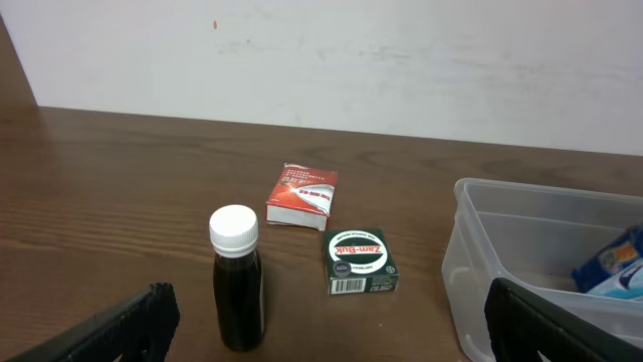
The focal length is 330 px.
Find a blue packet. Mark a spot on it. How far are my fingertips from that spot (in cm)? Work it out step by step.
Where the fingertips would meet: at (320, 297), depth: about 9.5 cm
Blue packet: at (621, 252), depth: about 27.2 cm
Ahead = object depth - fingertip depth = 27.2 - 9.5 = 17.7 cm
Right of the fingertips: about 25.1 cm
Down from the fingertips: about 2.6 cm
Straight-line distance = sqrt(ahead^2 + right^2 + down^2) = sqrt(17.7^2 + 25.1^2 + 2.6^2) = 30.8 cm
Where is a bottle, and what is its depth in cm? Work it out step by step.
Position in the image: (237, 277)
Edges: (213, 279), (262, 276)
Size in pixels = sqrt((262 - 213)^2 + (279 - 276)^2) = 49 px
Actual size: about 3.1 cm
Depth = focal length * actual size / size in pixels = 330 * 3.1 / 49 = 20.9 cm
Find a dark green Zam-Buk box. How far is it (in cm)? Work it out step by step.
Position in the image: (360, 264)
Edges: (327, 263), (392, 258)
Size in pixels = sqrt((392 - 327)^2 + (263 - 258)^2) = 65 px
Actual size: about 6.1 cm
Depth = focal length * actual size / size in pixels = 330 * 6.1 / 65 = 31.0 cm
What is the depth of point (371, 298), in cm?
29.7
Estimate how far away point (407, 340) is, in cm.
26.3
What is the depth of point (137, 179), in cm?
43.4
